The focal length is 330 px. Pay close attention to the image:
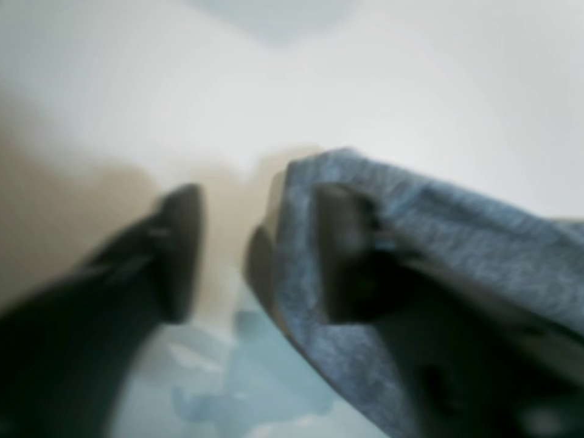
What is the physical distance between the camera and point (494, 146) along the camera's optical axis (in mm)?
169

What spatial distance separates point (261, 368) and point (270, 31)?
0.176 metres

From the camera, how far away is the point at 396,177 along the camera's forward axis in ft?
0.527

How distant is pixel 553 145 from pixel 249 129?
0.488 feet

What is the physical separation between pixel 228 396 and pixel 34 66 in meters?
0.213

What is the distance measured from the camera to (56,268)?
172 millimetres

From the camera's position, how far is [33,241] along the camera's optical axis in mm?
173

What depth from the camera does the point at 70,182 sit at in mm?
174

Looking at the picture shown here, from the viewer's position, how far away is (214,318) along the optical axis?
0.560 ft

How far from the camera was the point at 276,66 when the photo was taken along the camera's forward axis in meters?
0.174

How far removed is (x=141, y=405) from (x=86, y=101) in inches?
6.68

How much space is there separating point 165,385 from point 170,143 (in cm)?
13.0

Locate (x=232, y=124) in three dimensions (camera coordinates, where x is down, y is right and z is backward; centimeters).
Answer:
(-5.0, -3.2, -17.3)

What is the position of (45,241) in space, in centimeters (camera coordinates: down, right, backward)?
(1.3, -13.7, -17.3)

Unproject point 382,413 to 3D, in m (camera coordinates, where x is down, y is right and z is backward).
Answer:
(0.089, 0.041, -0.153)

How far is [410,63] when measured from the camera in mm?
172

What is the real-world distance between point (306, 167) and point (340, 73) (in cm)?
5.3

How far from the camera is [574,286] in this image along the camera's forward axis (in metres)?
0.156
